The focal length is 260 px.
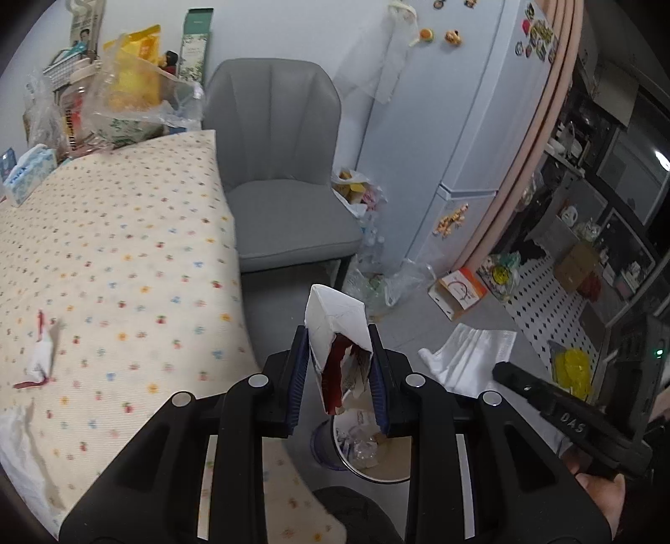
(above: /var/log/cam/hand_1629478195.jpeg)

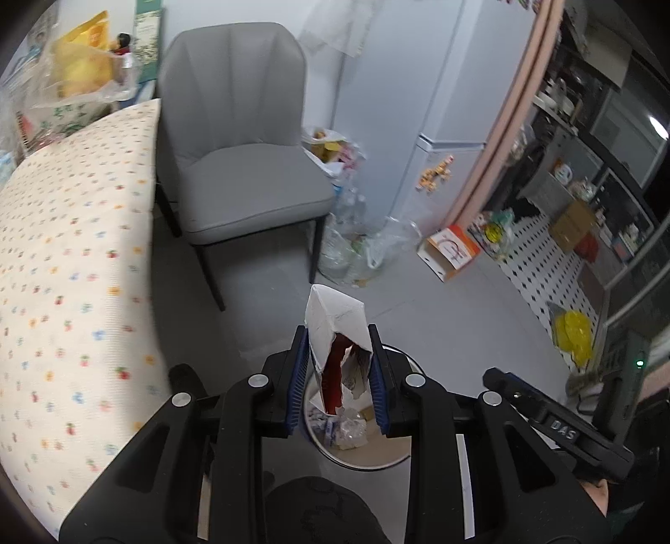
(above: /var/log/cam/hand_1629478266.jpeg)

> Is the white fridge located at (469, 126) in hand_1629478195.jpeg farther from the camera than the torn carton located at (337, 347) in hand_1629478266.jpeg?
Yes
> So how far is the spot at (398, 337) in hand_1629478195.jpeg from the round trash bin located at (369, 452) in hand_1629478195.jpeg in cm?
56.9
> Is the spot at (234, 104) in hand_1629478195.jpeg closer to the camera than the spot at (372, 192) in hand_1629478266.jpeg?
Yes
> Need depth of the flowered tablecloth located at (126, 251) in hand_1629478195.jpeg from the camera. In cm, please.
19.3
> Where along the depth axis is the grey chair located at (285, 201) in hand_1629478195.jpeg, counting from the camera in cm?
81.3
